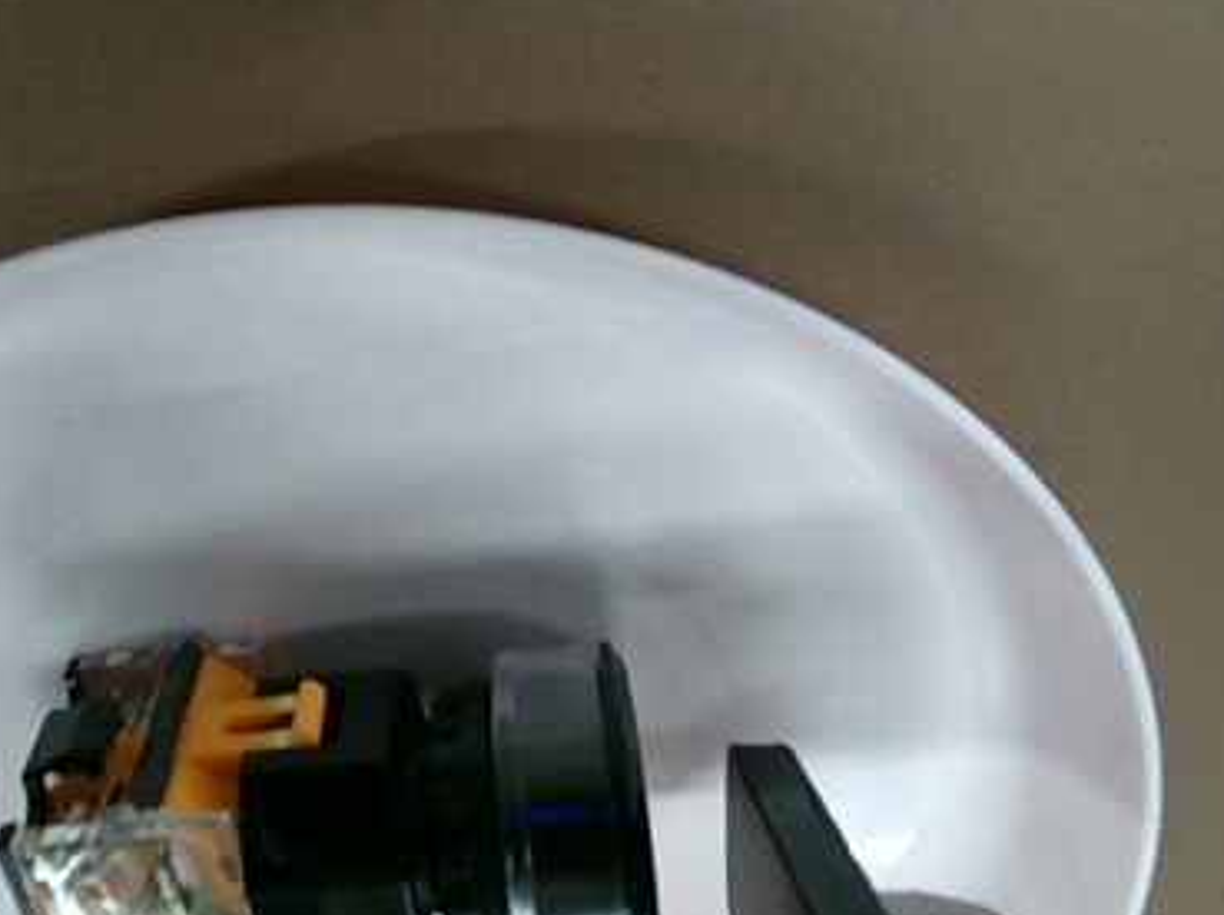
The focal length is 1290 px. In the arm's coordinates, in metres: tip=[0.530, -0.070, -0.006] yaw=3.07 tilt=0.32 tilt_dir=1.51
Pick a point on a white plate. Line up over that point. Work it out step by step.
White plate: pixel (356, 369)
Going straight down, the gripper lands at: (347, 770)
Gap right in the picture: about 0.003 m
Gap up in the picture: about 0.059 m
Picture right, in the arm's axes = (cos(yaw), sin(yaw)) = (cos(3.07), sin(3.07)) = (-0.997, 0.072)
Picture up, in the arm's axes = (-sin(yaw), cos(yaw)) = (-0.072, -0.997)
Move = gap right * picture right + gap up * picture up = 0.003 * (-0.997, 0.072) + 0.059 * (-0.072, -0.997) = (-0.007, -0.059) m
Goal = tip + move = (0.530, -0.070) + (-0.007, -0.059) = (0.523, -0.129) m
Length of the move = sqrt((-0.007)^2 + (-0.059)^2) = 0.059 m
Lined up before moving (within 0.02 m)? 0.059 >= 0.02, so no
